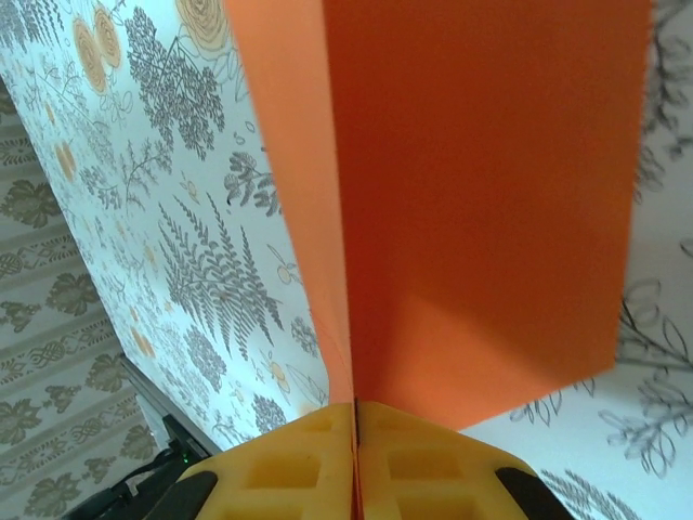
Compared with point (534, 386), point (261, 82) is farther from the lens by thirty-five millimetres.
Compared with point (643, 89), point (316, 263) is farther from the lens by seventy-nine millimetres.
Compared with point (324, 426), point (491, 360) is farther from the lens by twenty-three millimetres.
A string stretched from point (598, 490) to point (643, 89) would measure eighty-nine millimetres.
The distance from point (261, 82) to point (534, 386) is one hundred fifteen millimetres.
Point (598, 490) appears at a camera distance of ninety-nine millimetres.
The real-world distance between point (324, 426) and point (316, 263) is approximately seventy-two millimetres.
